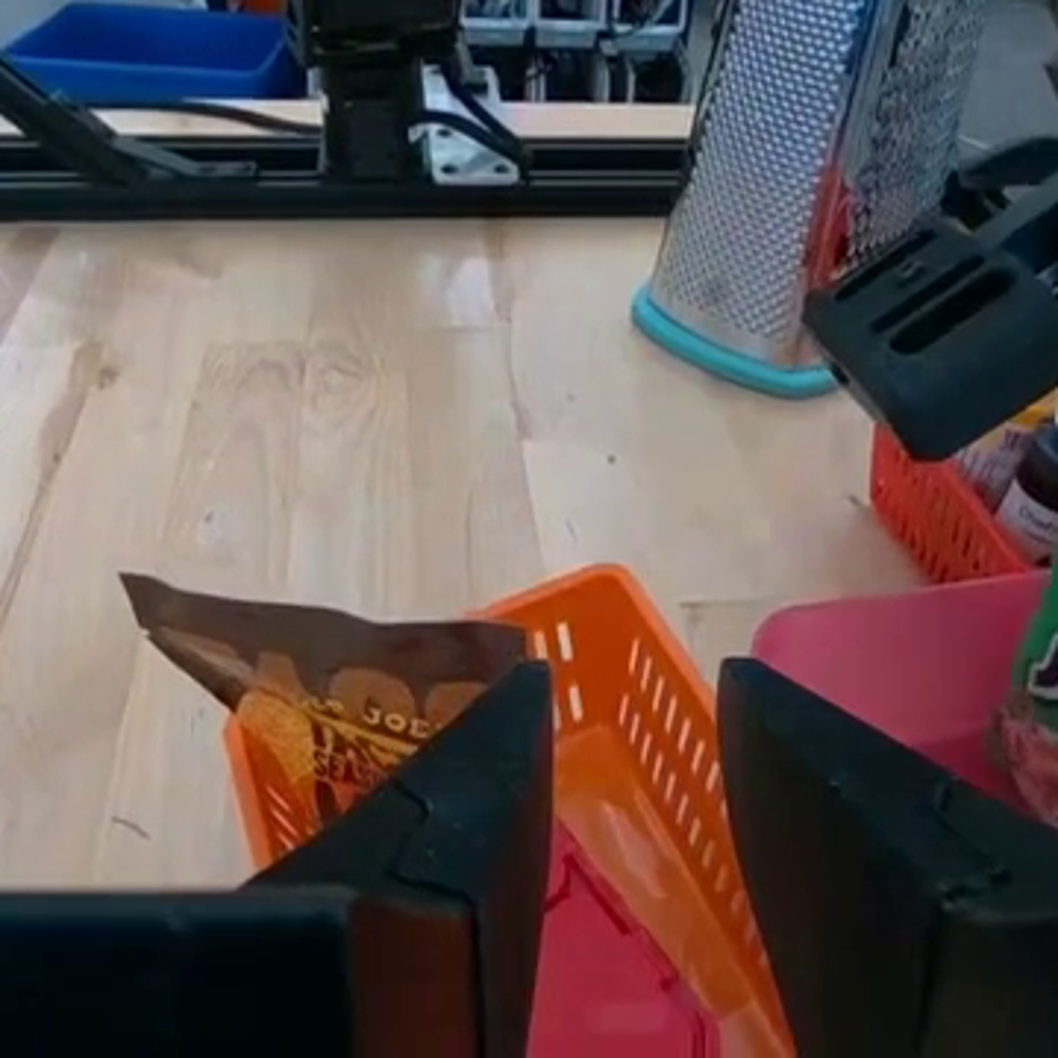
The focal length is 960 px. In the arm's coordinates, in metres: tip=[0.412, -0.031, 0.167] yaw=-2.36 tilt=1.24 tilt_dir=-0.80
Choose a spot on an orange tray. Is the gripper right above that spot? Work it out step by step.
Orange tray: at (630, 733)
Going straight down, the gripper lands at: (584, 1015)
Error right in the image ≈ 0.020 m
Error up in the image ≈ 0.105 m
Image right, in the arm's axes = (cos(yaw), sin(yaw)) = (cos(-2.36), sin(-2.36)) = (-0.710, -0.704)
Image up, in the arm's axes = (-sin(yaw), cos(yaw)) = (0.704, -0.710)
Move = error right × image right + error up × image up = 0.020 × (-0.710, -0.704) + 0.105 × (0.704, -0.710) = (0.060, -0.089) m
Target = tip + move = (0.412, -0.031) + (0.060, -0.089) = (0.472, -0.120) m
Length of the move = √(0.060² + (-0.089)²) = 0.107 m
Lined up (within 0.02 m)? 0.107 ≥ 0.02, so no
